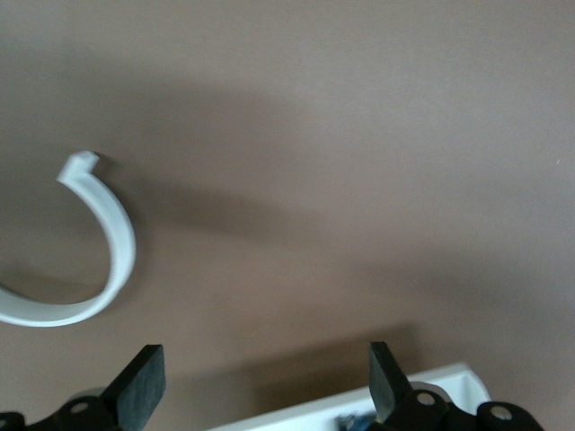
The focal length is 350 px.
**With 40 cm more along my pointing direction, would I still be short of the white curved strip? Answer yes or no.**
no

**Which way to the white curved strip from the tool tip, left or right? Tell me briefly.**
It's left for the white curved strip.

